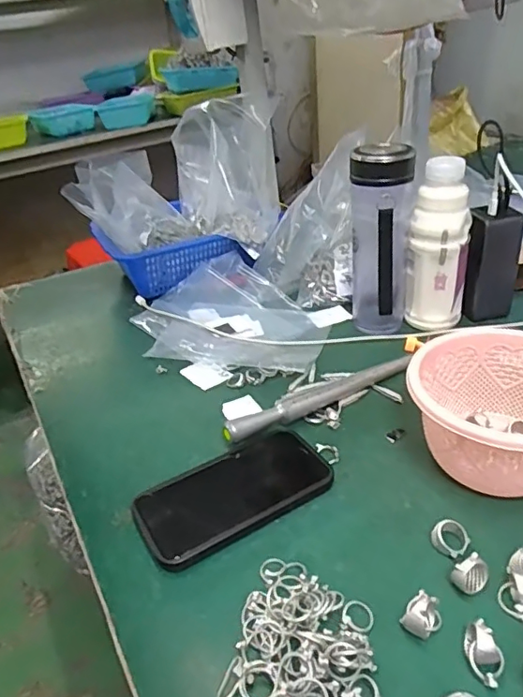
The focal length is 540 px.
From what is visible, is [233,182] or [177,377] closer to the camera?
[177,377]

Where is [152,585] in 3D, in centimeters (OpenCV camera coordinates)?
(-7.9, 17.2, 39.1)

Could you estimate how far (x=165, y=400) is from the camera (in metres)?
0.58

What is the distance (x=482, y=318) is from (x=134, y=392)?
0.43 m

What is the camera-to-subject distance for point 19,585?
117.5 centimetres

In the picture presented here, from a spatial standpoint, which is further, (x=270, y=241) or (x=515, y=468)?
(x=270, y=241)

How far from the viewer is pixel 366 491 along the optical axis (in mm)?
451

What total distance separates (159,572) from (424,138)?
0.91m

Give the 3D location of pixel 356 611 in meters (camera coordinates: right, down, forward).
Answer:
(0.063, 0.175, 0.357)

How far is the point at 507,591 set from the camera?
0.36m

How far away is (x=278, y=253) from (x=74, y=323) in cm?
30.6

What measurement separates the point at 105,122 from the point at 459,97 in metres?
1.24

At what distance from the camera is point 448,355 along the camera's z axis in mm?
485

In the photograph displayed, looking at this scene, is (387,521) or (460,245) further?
(460,245)

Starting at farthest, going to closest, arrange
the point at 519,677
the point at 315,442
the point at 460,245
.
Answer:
1. the point at 460,245
2. the point at 315,442
3. the point at 519,677

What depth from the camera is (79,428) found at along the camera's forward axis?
0.55 m

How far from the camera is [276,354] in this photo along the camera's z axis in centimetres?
63.8

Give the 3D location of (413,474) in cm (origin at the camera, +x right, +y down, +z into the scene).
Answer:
(13.2, 10.9, 46.5)

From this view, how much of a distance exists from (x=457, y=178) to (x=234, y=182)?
14.72 inches

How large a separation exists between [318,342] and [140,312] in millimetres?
259

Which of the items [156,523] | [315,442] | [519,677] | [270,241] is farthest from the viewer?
[270,241]

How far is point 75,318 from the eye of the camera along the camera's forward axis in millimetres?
777

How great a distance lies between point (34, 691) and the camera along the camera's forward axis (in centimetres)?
107.5
